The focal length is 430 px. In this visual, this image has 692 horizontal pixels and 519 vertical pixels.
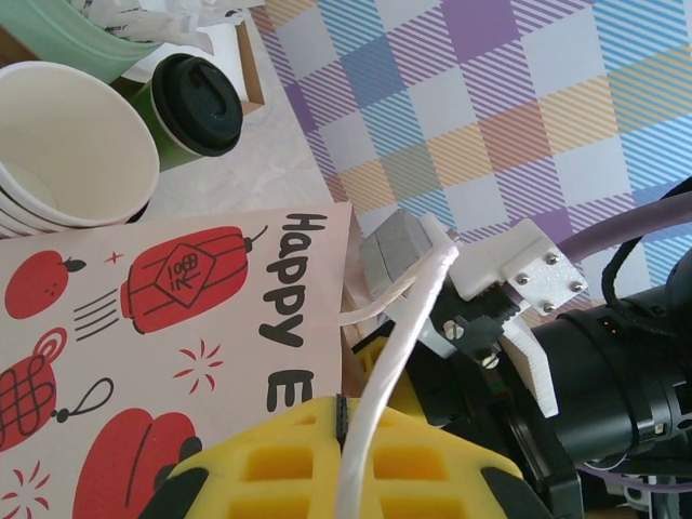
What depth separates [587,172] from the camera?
0.64 metres

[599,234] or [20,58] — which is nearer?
[599,234]

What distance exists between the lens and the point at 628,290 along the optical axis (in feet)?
2.35

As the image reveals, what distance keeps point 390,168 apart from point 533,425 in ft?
2.13

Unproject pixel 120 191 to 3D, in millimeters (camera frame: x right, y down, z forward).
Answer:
(-132, -41, 253)

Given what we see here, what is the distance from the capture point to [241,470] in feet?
0.21

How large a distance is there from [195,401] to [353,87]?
0.67 metres

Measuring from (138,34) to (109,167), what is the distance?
0.265 ft

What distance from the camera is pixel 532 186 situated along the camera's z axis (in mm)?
676

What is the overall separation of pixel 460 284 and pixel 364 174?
2.219 ft

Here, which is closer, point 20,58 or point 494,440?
point 494,440

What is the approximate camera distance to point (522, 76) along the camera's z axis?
0.61 metres

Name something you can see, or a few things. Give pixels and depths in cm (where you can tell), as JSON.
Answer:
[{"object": "coffee", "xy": [195, 108], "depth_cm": 34.4}, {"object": "bag", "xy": [161, 324]}]

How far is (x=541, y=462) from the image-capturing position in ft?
0.44

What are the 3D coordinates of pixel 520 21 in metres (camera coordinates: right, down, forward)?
(0.251, -0.332, 0.582)

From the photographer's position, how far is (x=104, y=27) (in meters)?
0.25

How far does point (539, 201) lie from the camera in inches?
26.90

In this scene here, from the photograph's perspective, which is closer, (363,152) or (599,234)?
(599,234)
